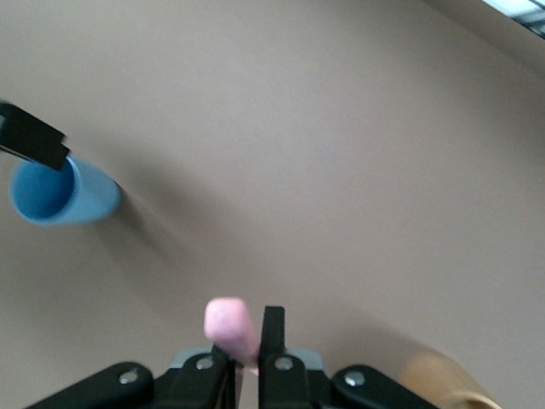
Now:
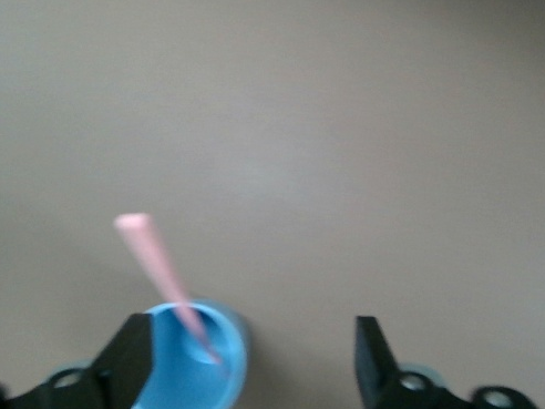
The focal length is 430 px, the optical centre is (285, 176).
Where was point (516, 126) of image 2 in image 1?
[353, 100]
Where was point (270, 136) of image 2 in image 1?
[175, 70]
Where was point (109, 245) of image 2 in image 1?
[52, 121]
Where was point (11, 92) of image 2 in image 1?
[17, 4]
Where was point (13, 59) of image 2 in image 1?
out of view
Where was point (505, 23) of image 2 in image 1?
[372, 19]
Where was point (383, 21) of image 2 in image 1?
[280, 0]
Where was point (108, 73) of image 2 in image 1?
[81, 3]
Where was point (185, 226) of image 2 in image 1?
[103, 119]
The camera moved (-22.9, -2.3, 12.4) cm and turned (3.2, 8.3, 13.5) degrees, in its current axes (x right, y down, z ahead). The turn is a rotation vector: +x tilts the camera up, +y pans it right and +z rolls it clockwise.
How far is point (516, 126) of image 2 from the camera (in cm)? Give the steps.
Match in image 1: (353, 100)
Lens distortion: small
With the camera's turn undone = (353, 100) rotated by (-3.2, -8.3, -13.5) degrees = (274, 119)
Parallax in x = 274 - 516 = -242 px
Pixels from centre = 274 - 285 = -11 px
Depth = (focal length * move right - pixels from centre * move ahead) / parallax = (430 * (-22.9) - (-11) * 12.4) / (-242) = (-9847 - (-136.4)) / (-242) = -9710.6 / (-242) = 40.1 cm
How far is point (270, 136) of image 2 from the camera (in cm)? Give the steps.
Match in image 1: (175, 70)
Lens distortion: small
With the camera's turn undone = (175, 70) rotated by (-3.2, -8.3, -13.5) degrees = (87, 127)
Parallax in x = 87 - 270 = -183 px
Pixels from centre = 87 - 285 = -198 px
Depth = (focal length * move right - pixels from centre * move ahead) / parallax = (430 * (-22.9) - (-198) * 12.4) / (-183) = (-9847 - (-2455.2)) / (-183) = -7391.8 / (-183) = 40.4 cm
